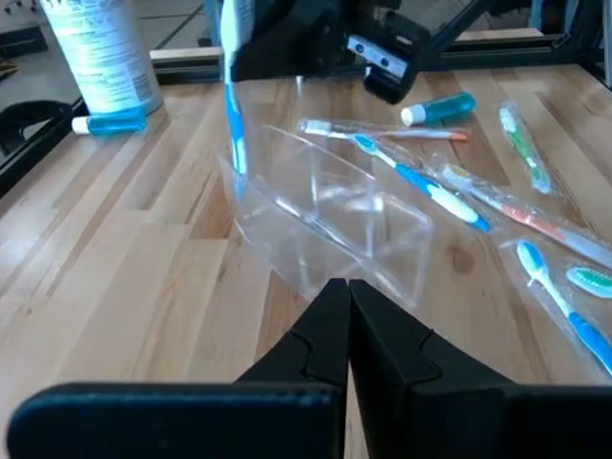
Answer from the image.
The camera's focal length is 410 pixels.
Right or left: which way to slide the gripper toward the toothbrush at x=529, y=255?
a) right
b) left
a) right
What's the camera depth reading for the toothbrush at x=529, y=255?
a) 0.088 metres
b) 0.166 metres
c) 0.047 metres
d) 0.312 metres
d) 0.312 metres
